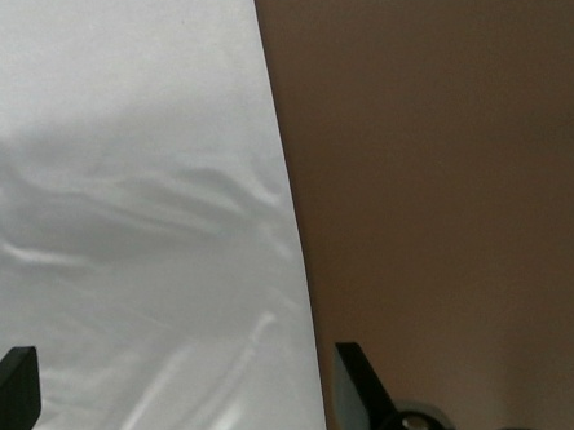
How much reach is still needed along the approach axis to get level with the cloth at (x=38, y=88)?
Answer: 30.8 cm.
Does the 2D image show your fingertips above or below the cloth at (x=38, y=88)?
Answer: Below.
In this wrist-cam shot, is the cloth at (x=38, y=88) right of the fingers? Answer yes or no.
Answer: No.
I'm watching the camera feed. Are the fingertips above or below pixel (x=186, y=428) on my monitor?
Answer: Above.
